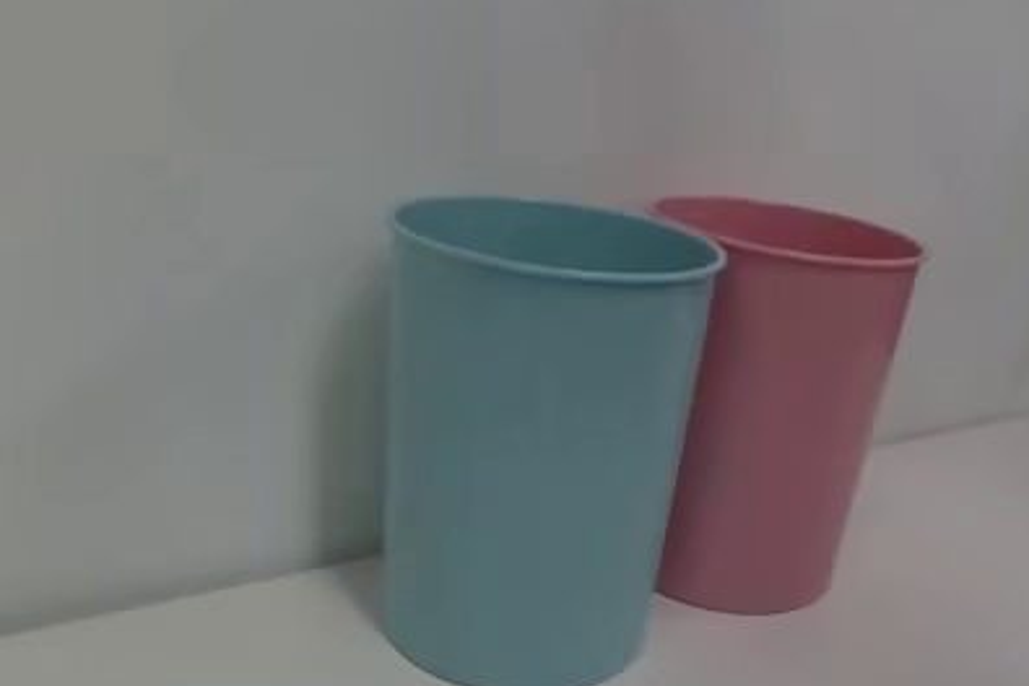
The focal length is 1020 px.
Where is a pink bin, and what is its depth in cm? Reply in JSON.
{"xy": [793, 411], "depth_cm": 56.0}
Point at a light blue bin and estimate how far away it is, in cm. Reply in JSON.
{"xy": [533, 448], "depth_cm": 45.4}
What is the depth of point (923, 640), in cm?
60.8
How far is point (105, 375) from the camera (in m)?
0.49
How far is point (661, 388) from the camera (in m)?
0.47
